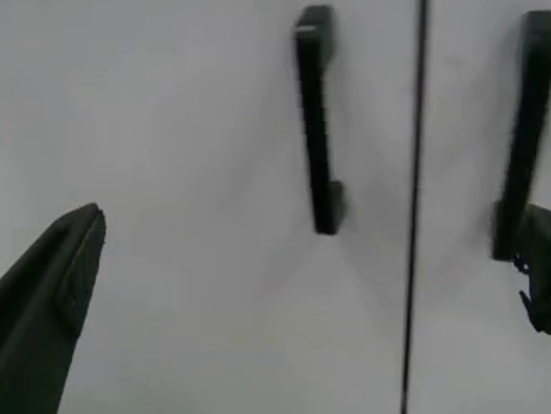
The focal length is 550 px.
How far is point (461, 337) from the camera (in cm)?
31.9
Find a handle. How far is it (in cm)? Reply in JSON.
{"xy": [311, 34], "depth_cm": 20.2}
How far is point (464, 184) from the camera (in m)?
0.25
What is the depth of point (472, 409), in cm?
35.9
